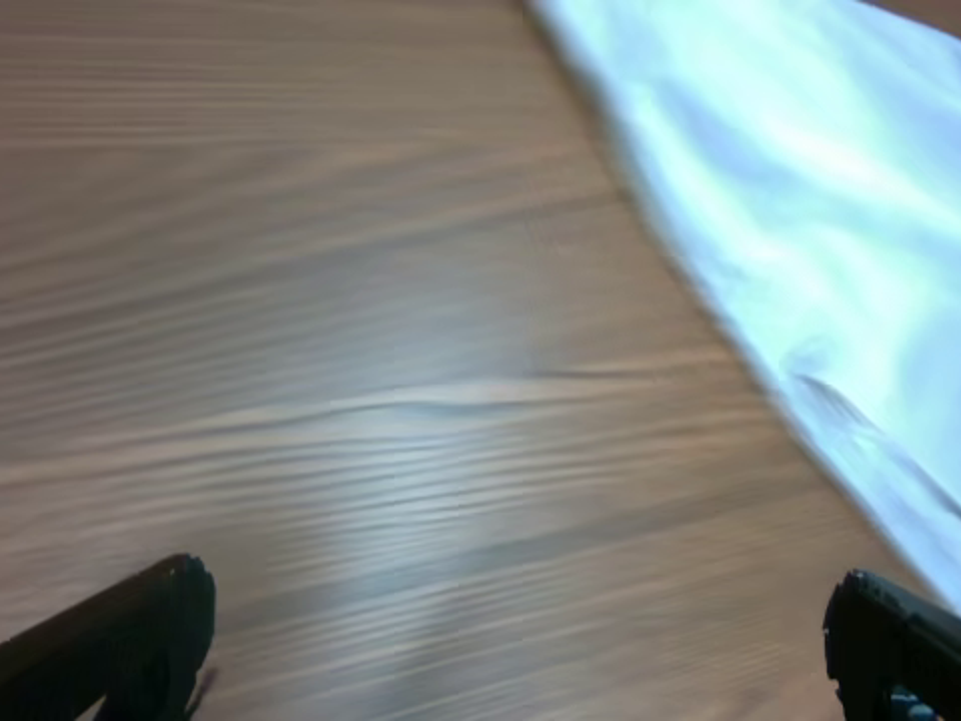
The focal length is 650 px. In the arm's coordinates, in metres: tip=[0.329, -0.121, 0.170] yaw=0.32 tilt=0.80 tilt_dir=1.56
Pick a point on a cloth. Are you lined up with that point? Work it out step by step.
Cloth: pixel (897, 187)
Spot straight below the gripper: (378, 566)
Gap right in the picture ≈ 0.309 m
Gap up in the picture ≈ 0.229 m
Picture right, in the arm's axes = (cos(yaw), sin(yaw)) = (cos(0.32), sin(0.32)) = (0.949, 0.315)
Picture up, in the arm's axes = (-sin(yaw), cos(yaw)) = (-0.315, 0.949)
Move = gap right * picture right + gap up * picture up = 0.309 * (0.949, 0.315) + 0.229 * (-0.315, 0.949) = (0.221, 0.315) m
New position = tip + move = (0.329, -0.121) + (0.221, 0.315) = (0.550, 0.194) m
Distance to move = sqrt(0.221^2 + 0.315^2) = 0.385 m
Lined up (within 0.02 m)? 0.385 >= 0.02, so no
